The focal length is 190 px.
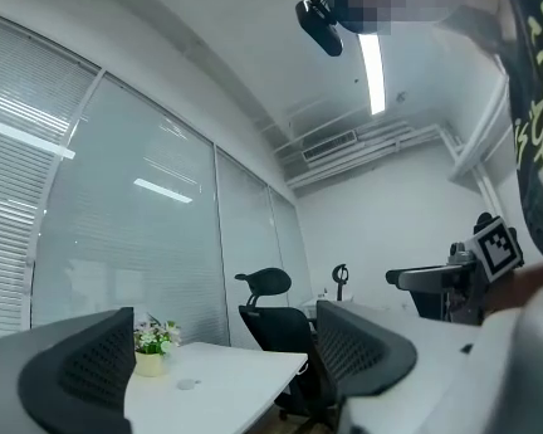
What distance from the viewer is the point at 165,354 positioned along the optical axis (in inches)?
17.56

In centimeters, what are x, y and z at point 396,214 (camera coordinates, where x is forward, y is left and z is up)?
(293.4, -201.7, 2.7)

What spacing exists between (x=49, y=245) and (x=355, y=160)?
3591 millimetres

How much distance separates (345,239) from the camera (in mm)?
3153

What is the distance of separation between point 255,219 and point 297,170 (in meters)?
1.954

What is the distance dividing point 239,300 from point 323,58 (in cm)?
287.9

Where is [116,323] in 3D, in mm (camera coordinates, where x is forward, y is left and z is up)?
(54, 60, -45)

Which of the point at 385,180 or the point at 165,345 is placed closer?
the point at 165,345

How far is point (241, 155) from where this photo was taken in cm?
209.4

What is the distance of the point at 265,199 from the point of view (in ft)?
7.793

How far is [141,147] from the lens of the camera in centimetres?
89.9

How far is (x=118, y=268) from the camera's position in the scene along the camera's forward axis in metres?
0.630

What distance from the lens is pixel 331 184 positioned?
355.4 centimetres

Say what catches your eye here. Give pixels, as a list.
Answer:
- tape measure (187, 385)

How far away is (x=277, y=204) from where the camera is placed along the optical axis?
2.708 m

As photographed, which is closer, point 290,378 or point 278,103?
point 290,378

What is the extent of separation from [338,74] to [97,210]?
3.115 m

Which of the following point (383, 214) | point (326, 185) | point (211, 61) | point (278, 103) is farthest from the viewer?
point (326, 185)
